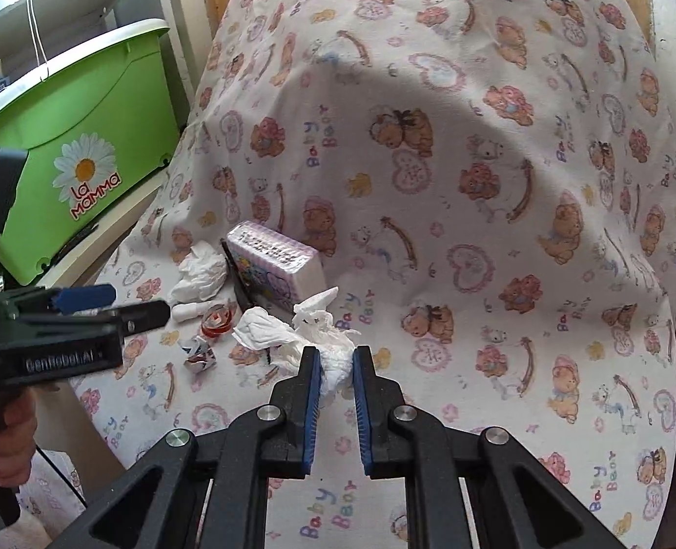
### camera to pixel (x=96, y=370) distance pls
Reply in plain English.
The estimated depth of pixel (x=96, y=370) from the camera is 9.3 centimetres.

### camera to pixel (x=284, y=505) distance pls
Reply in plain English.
The estimated depth of pixel (x=284, y=505) from the camera is 12.3 centimetres.

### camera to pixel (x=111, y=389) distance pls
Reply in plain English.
The estimated depth of pixel (x=111, y=389) from the camera is 18.1 centimetres.

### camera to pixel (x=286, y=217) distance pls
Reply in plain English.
The estimated depth of pixel (x=286, y=217) from the camera is 21.7 centimetres.

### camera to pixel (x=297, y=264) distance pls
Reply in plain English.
The estimated depth of pixel (x=297, y=264) from the camera is 17.7 centimetres.

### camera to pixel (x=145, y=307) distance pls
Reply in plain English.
The estimated depth of pixel (x=145, y=307) from the camera is 14.4 centimetres.

